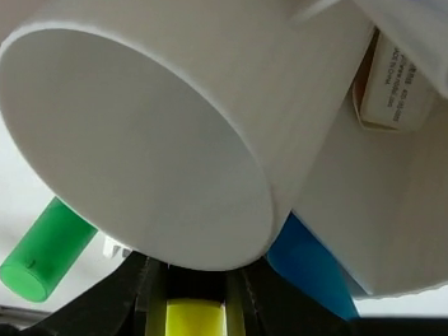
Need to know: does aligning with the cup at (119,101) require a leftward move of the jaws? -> yes
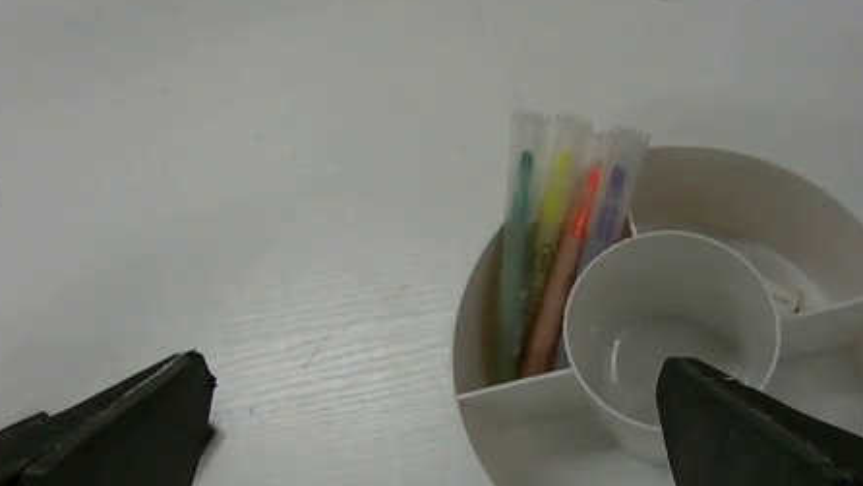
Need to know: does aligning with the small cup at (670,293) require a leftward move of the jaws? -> no
